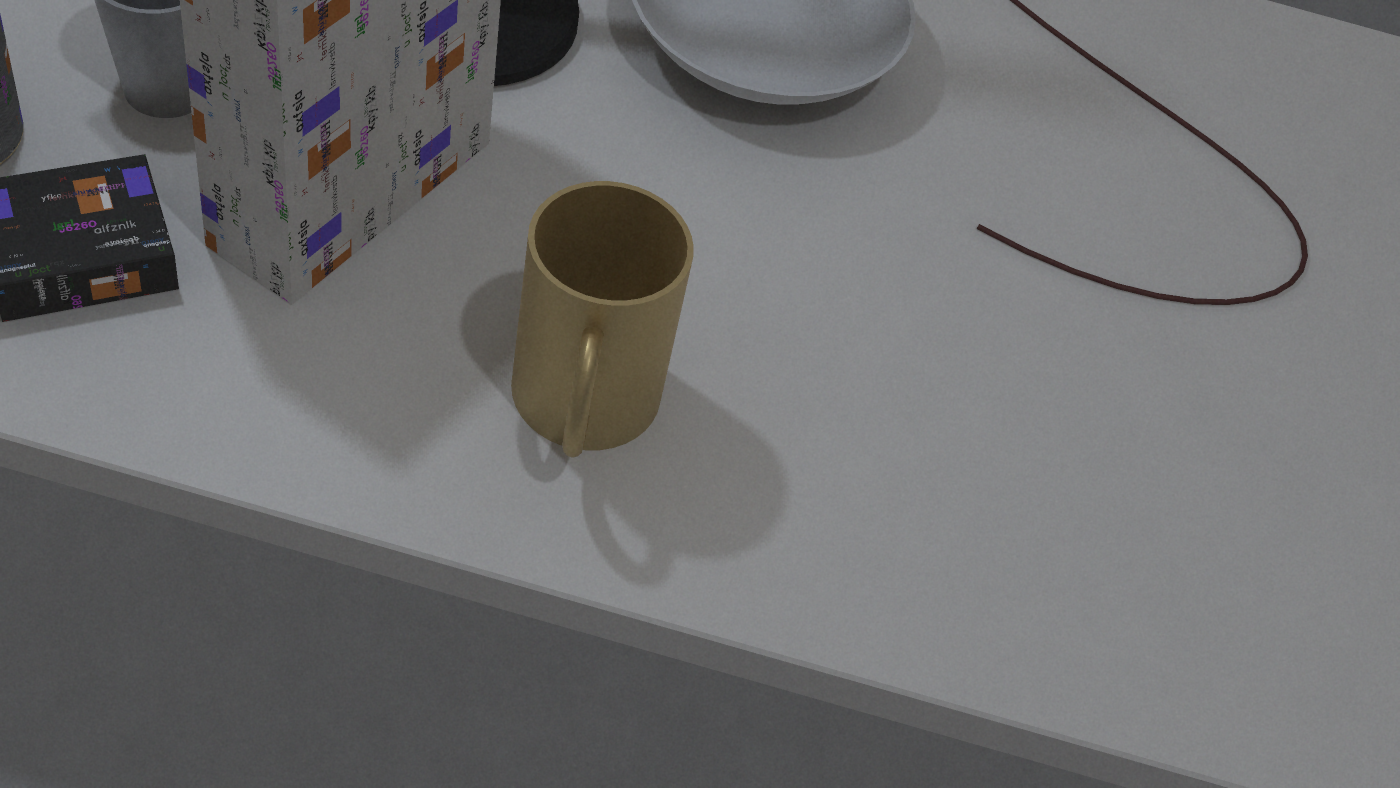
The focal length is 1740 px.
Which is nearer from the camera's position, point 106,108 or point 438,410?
point 438,410

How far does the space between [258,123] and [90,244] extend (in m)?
0.126

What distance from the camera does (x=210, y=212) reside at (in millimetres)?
895

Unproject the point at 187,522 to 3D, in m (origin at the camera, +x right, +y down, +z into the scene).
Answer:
(-0.506, 0.127, 1.717)

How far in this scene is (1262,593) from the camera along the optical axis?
35.06 inches

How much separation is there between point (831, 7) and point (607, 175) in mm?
211

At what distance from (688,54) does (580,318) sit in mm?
316

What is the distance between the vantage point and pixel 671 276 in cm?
85.3

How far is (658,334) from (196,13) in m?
0.256

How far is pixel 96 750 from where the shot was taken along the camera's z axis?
1.563 meters

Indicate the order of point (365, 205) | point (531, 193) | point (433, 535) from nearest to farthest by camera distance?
point (433, 535) → point (365, 205) → point (531, 193)

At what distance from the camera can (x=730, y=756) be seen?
1.655 meters

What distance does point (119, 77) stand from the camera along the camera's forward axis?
0.961m

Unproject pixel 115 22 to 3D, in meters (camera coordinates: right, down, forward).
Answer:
(-0.306, -0.195, 0.911)

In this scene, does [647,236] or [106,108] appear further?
[106,108]

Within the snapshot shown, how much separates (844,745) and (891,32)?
830 mm

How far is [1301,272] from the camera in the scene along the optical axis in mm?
1033

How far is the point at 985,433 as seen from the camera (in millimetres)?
926

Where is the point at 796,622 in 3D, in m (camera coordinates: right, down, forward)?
(0.046, 0.110, 0.837)

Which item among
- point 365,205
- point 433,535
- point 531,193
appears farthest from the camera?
point 531,193

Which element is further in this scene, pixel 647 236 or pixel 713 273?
pixel 713 273

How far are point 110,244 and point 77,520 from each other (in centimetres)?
90.3

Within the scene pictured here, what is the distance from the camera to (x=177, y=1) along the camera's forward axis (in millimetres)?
967
